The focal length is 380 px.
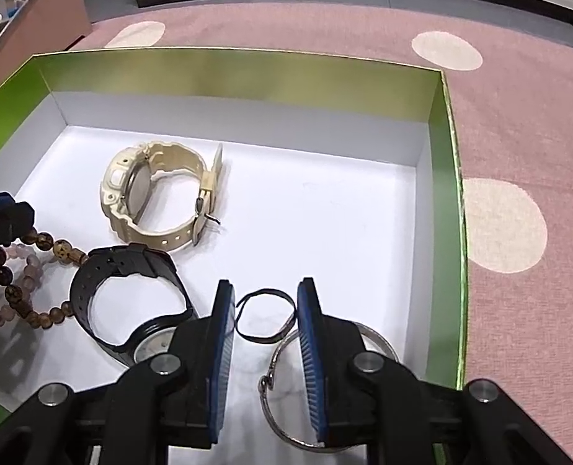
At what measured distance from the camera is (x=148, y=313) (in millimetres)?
183

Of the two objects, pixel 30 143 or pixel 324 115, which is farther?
pixel 30 143

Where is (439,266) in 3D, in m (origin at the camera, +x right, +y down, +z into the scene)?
(0.059, 0.014, 0.139)

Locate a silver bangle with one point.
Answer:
(276, 415)

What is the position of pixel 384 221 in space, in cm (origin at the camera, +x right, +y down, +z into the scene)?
(5.5, -0.5, 20.9)

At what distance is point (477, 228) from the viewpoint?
0.672 ft

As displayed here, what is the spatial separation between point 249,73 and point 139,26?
0.854ft

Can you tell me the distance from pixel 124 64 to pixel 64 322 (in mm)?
159

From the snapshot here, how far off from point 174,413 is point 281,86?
17.9 cm

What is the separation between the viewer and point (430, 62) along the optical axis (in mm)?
305

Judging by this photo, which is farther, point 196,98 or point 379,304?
point 196,98

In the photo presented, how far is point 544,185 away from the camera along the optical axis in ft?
0.72

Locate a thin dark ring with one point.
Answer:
(268,315)

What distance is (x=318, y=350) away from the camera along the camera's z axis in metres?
0.09

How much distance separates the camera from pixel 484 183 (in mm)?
223

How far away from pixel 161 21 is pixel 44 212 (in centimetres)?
26.7

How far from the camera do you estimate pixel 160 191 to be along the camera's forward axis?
22.8 cm

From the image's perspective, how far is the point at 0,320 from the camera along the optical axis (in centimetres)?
17.4
